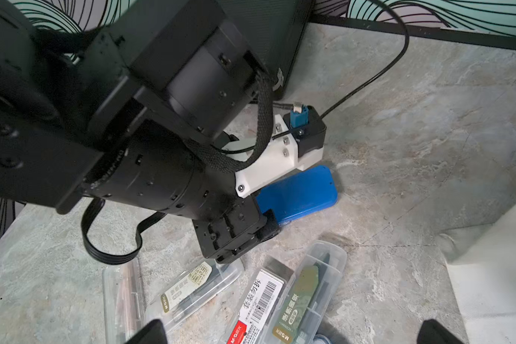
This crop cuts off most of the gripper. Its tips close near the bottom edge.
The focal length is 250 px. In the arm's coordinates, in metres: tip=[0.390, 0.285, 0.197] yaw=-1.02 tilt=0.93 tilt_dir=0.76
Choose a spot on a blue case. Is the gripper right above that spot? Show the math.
Blue case: pixel (302, 194)
Where the gripper would land: (336, 325)
Error right in the picture ~ -0.028 m
Error up in the picture ~ 0.134 m
Picture right, in the arm's axes = (cos(yaw), sin(yaw)) = (cos(-1.02), sin(-1.02)) = (0.523, -0.852)
Picture up, in the arm's axes = (-sin(yaw), cos(yaw)) = (0.852, 0.523)
Move = error right * picture right + error up * picture up = -0.028 * (0.523, -0.852) + 0.134 * (0.852, 0.523) = (0.100, 0.094) m
Goal = tip + move = (0.390, 0.285) + (0.100, 0.094) = (0.490, 0.379) m
Length of the move = sqrt(0.100**2 + 0.094**2) = 0.137 m
Lined up (within 0.02 m)? 0.137 >= 0.02, so no
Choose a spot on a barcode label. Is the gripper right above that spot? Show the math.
Barcode label: pixel (267, 286)
Where the gripper would land: (336, 325)
Error right in the picture ~ -0.070 m
Error up in the picture ~ 0.035 m
Picture right, in the arm's axes = (cos(yaw), sin(yaw)) = (cos(-1.02), sin(-1.02)) = (0.523, -0.852)
Picture up, in the arm's axes = (-sin(yaw), cos(yaw)) = (0.852, 0.523)
Move = error right * picture right + error up * picture up = -0.070 * (0.523, -0.852) + 0.035 * (0.852, 0.523) = (-0.007, 0.078) m
Goal = tip + move = (0.390, 0.285) + (-0.007, 0.078) = (0.383, 0.363) m
Length of the move = sqrt((-0.007)**2 + 0.078**2) = 0.078 m
Lined up (within 0.02 m)? 0.078 >= 0.02, so no
